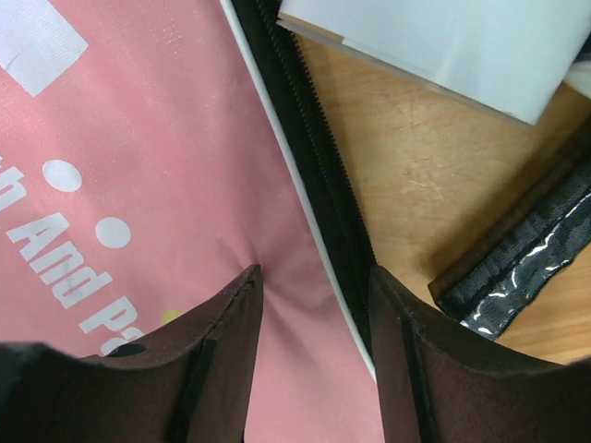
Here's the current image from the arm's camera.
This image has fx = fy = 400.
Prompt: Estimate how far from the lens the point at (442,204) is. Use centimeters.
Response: The camera is 14.2 cm from the point at (442,204).

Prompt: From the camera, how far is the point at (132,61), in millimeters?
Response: Looks like 115 mm.

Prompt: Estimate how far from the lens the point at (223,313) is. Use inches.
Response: Roughly 3.8 in from the viewpoint.

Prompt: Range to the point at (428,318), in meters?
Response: That's 0.093 m.

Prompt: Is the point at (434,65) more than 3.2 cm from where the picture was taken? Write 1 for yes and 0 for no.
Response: 1

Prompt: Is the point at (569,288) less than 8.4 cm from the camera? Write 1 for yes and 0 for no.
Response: 0

